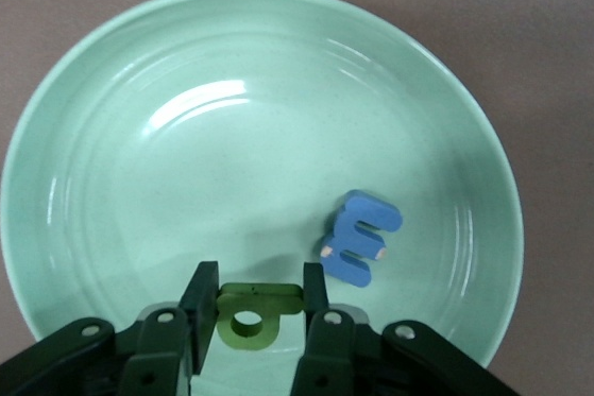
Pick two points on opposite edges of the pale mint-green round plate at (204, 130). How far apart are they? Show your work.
True span ≈ 18.3 cm
Edges: (8, 152), (514, 183)
Span in the image = sqrt((514 - 8)^2 + (183 - 152)^2) = 507 px
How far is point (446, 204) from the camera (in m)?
0.16
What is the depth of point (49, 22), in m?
0.17
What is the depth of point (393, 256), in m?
0.17
